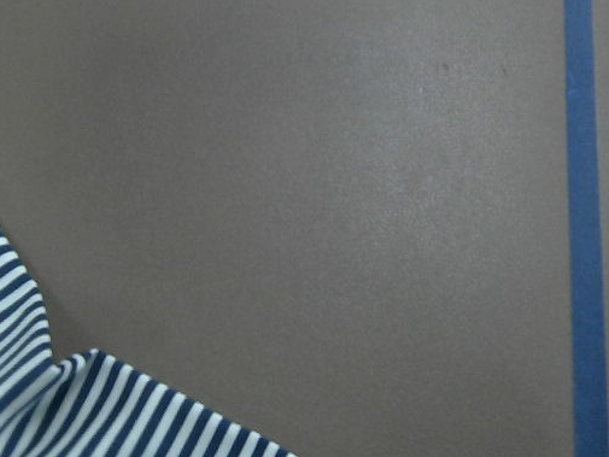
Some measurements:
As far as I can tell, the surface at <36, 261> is 180 mm from the camera.
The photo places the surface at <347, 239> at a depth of 184 mm.
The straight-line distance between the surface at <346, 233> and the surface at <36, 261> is 102 mm.
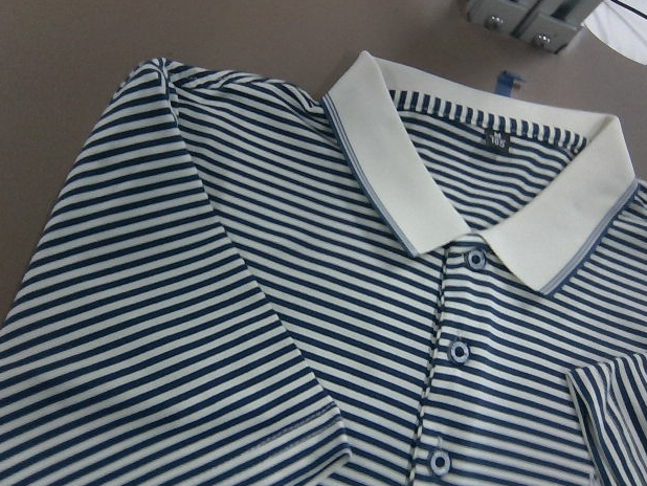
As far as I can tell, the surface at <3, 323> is 196 mm from the camera.
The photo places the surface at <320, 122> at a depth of 257 mm.
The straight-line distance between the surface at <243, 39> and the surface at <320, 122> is 68 mm.
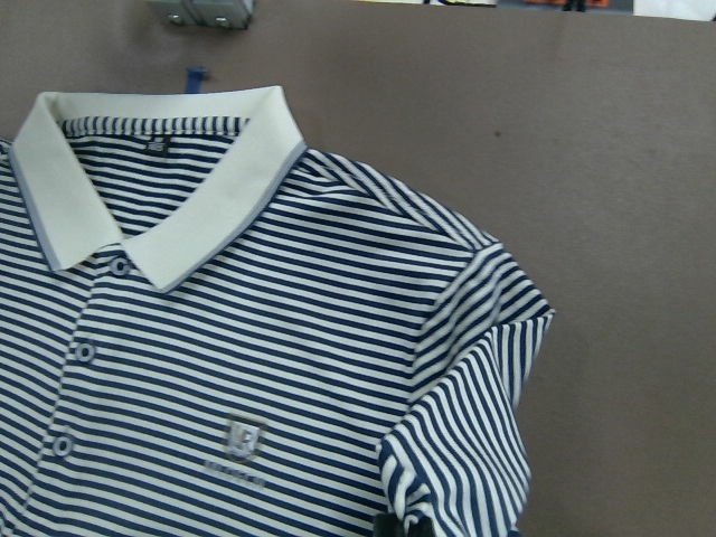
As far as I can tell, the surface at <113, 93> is 329 mm from the camera.
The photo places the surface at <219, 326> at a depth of 275 mm.
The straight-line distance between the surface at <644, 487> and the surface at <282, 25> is 314 mm.
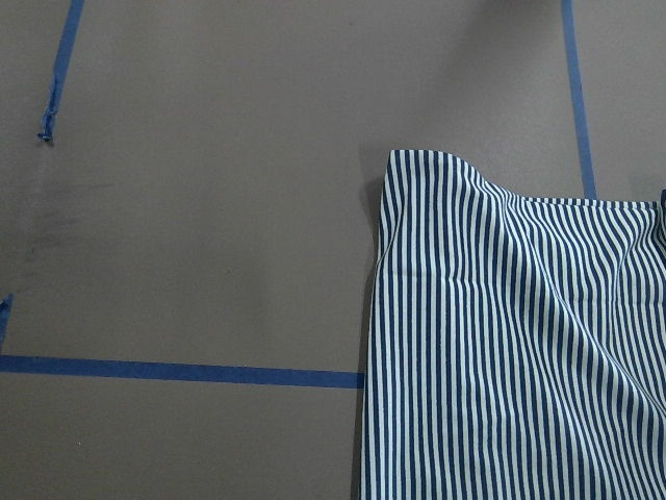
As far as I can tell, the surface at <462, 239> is 335 mm from the camera.
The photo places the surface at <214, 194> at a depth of 335 mm.
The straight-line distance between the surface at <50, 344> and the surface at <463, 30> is 382 mm.
